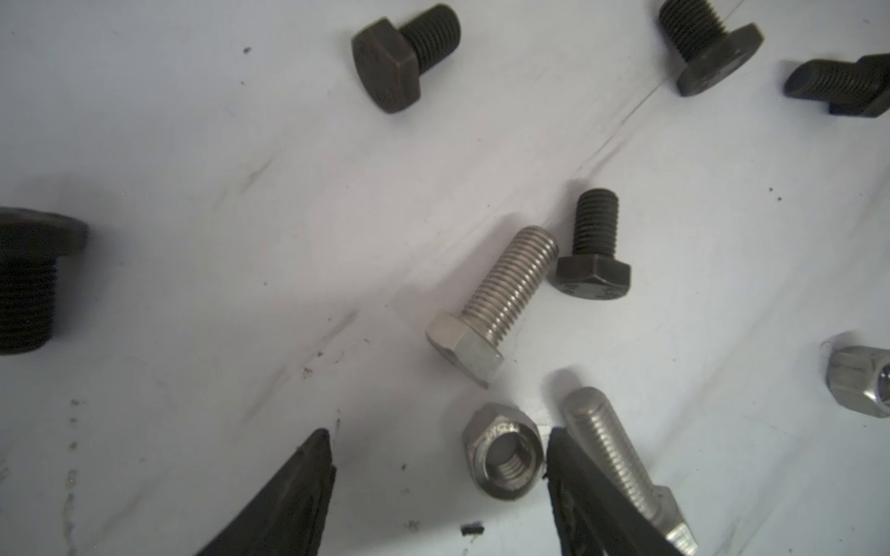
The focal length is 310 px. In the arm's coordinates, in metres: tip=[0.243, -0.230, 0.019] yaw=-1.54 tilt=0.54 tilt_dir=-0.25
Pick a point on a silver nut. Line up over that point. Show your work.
Silver nut: pixel (502, 439)
Going straight down, the gripper lands at: (431, 430)
Error right in the image: about 0.023 m
Error up in the image: about -0.002 m
Image right, in the arm's axes = (cos(yaw), sin(yaw)) = (cos(-1.54), sin(-1.54)) = (0.031, -1.000)
Image up, in the arm's axes = (-sin(yaw), cos(yaw)) = (1.000, 0.031)
Move = error right * image right + error up * image up = 0.023 * (0.031, -1.000) + (-0.002) * (1.000, 0.031) = (-0.001, -0.023) m
New position = tip + move = (0.243, -0.230) + (-0.001, -0.023) = (0.242, -0.253) m
Distance to move = sqrt((-0.001)^2 + (-0.023)^2) = 0.023 m
Lined up to begin with (within 0.02 m)? 0.023 >= 0.02, so no
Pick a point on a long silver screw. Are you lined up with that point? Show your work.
Long silver screw: pixel (465, 337)
Going straight down, the gripper lands at: (431, 430)
Error right in the image: about 0.006 m
Error up in the image: about 0.033 m
Image right, in the arm's axes = (cos(yaw), sin(yaw)) = (cos(-1.54), sin(-1.54)) = (0.031, -1.000)
Image up, in the arm's axes = (-sin(yaw), cos(yaw)) = (1.000, 0.031)
Move = error right * image right + error up * image up = 0.006 * (0.031, -1.000) + 0.033 * (1.000, 0.031) = (0.033, -0.005) m
New position = tip + move = (0.243, -0.230) + (0.033, -0.005) = (0.276, -0.235) m
Distance to move = sqrt(0.033^2 + (-0.005)^2) = 0.033 m
Lined up (within 0.02 m)? 0.033 >= 0.02, so no
